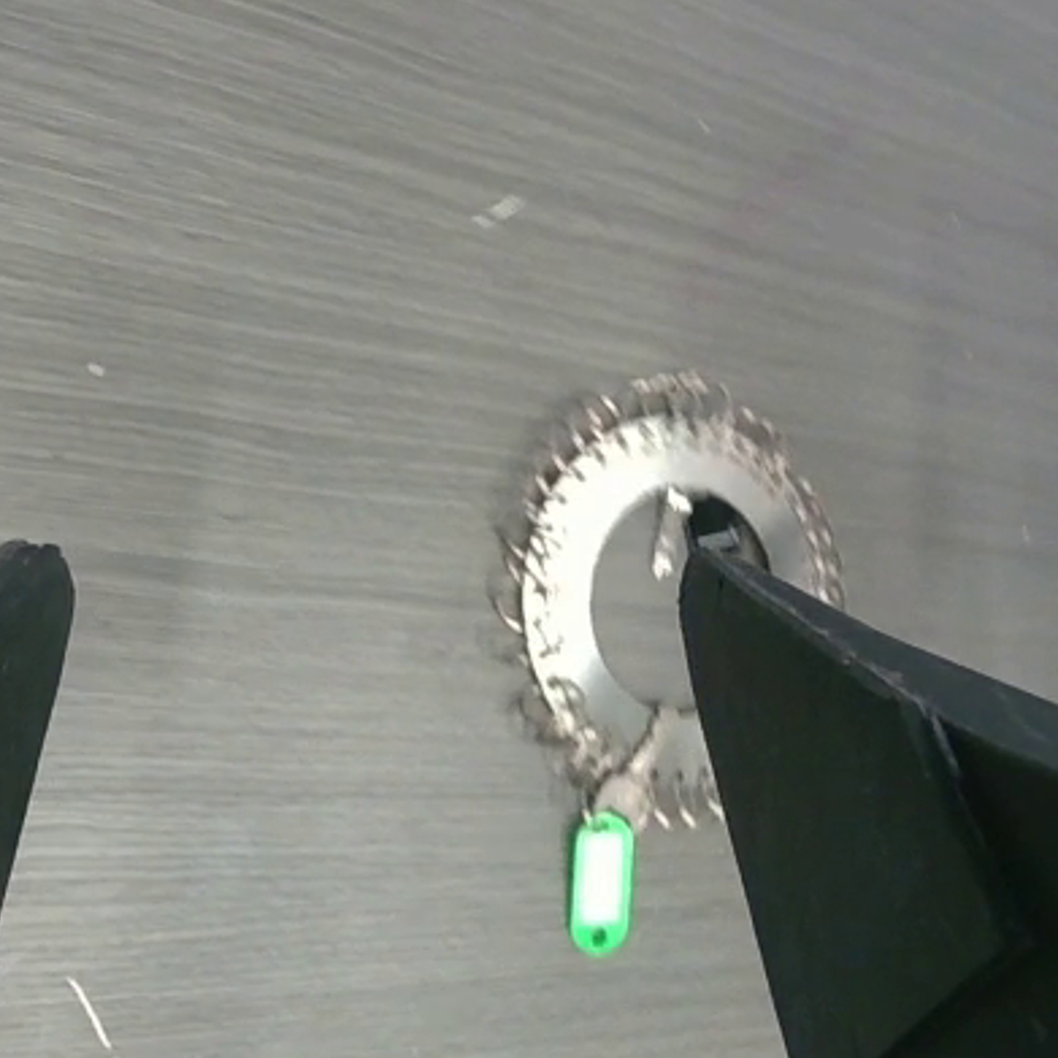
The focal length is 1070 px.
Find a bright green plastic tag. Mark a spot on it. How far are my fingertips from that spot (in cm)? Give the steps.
Where the fingertips would meet: pixel (373, 563), depth ≈ 14.9 cm
Bright green plastic tag: pixel (602, 872), depth ≈ 37.0 cm
Ahead = object depth - fingertip depth = 37.0 - 14.9 = 22.1 cm
Right of the fingertips ≈ 7.5 cm
Down from the fingertips ≈ 13.5 cm
Total distance = √(ahead² + right² + down²) = √(22.1² + 7.5² + 13.5²) = 27.0 cm
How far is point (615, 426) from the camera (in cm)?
40.3
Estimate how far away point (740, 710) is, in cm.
12.5
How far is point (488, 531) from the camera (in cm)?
37.4
